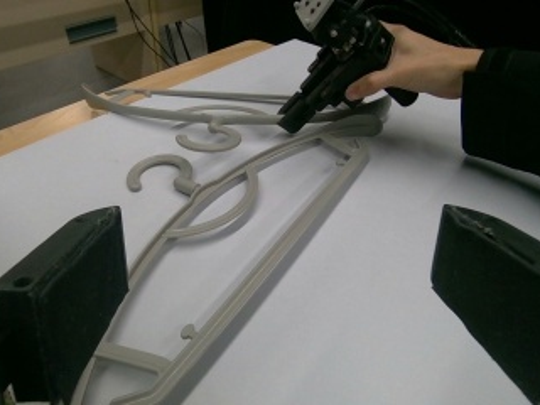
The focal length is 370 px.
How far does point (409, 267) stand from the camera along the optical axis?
29.8cm

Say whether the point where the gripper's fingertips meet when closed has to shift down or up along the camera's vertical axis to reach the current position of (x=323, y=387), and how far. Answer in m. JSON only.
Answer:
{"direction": "down", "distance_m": 0.104}

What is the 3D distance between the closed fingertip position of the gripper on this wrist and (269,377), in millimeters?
149

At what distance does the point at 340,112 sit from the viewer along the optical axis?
430 mm

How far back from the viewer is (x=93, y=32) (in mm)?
1380

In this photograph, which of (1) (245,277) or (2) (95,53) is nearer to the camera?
(1) (245,277)

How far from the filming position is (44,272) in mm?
62

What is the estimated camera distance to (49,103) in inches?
63.69

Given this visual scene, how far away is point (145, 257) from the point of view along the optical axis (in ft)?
0.907

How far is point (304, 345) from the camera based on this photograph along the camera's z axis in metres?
0.242

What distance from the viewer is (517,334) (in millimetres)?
75

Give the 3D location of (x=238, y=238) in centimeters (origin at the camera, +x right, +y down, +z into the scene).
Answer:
(-2.7, 3.0, 30.6)

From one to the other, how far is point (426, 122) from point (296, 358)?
358 millimetres

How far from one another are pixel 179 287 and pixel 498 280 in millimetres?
224

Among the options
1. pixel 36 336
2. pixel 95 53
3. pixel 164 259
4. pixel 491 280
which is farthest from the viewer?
pixel 95 53

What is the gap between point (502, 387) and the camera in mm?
232

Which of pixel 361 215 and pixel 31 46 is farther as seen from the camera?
pixel 31 46

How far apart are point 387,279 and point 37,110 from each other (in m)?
1.777

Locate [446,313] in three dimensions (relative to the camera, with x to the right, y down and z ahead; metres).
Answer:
(0.124, 0.078, 0.268)

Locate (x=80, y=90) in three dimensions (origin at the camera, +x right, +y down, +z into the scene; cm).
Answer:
(-93.3, -55.2, 172.5)

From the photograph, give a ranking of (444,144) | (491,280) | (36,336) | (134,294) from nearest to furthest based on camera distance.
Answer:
1. (36,336)
2. (491,280)
3. (134,294)
4. (444,144)

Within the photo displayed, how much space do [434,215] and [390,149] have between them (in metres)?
0.107

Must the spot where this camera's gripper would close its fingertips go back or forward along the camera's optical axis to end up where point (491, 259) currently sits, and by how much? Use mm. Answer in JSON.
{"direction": "back", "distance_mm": 35}

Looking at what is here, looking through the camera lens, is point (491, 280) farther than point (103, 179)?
No

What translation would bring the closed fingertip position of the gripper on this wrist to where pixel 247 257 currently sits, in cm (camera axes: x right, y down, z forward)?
(-1.9, 3.6, 17.9)

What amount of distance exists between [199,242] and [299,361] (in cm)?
12.3

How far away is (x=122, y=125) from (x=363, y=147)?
27.9 cm
